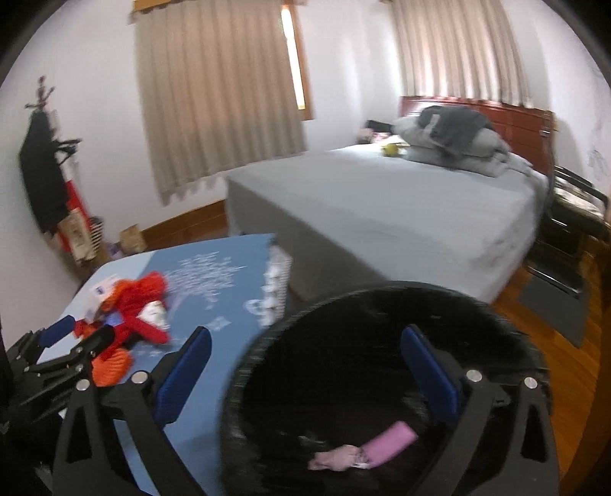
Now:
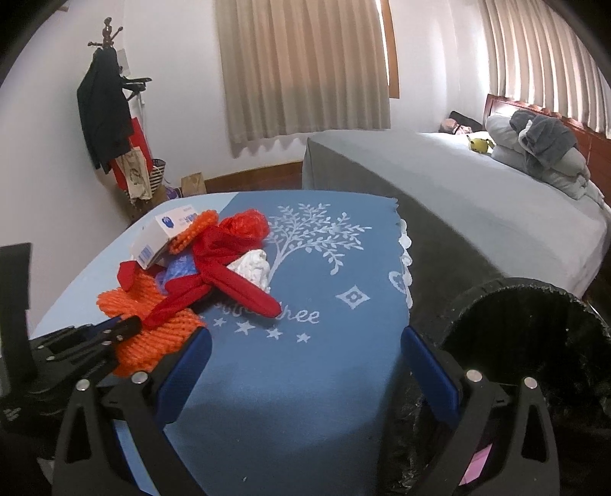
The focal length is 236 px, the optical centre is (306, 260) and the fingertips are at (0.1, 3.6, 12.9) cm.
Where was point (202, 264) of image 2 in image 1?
[124, 316]
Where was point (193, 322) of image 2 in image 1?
[126, 354]
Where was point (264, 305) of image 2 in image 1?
[157, 336]
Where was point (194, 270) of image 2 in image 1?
[121, 321]
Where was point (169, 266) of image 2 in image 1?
[106, 320]
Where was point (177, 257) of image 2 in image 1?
[110, 313]
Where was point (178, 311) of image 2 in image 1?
[116, 348]
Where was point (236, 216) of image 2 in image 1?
[143, 278]
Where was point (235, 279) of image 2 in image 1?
[141, 323]
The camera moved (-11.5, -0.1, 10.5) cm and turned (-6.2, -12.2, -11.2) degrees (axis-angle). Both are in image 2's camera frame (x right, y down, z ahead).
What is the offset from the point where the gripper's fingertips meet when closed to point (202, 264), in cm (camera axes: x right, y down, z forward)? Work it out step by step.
Same point in image 1: (124, 316)
Lens distortion: too large to triangulate
Estimated depth ≈ 21.3 cm
Right of the camera ≈ -10.2 cm
Down from the camera ≈ 0.5 cm
From the fingertips = (right, down, depth) - fingertips = (-10.2, 0.5, 21.3) - (0.1, 3.6, 12.9) = (-10.3, -3.1, 8.4) cm
Between the fingers? no
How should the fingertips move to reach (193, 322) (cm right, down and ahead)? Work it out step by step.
Same point in image 1: (126, 354)
Lens distortion: too large to triangulate
Estimated depth ≈ 19.0 cm
Right of the camera ≈ -10.3 cm
Down from the camera ≈ 5.6 cm
From the fingertips = (right, down, depth) - fingertips = (-10.3, 5.6, 19.0) - (0.1, 3.6, 12.9) = (-10.4, 2.0, 6.1) cm
Between the fingers? no
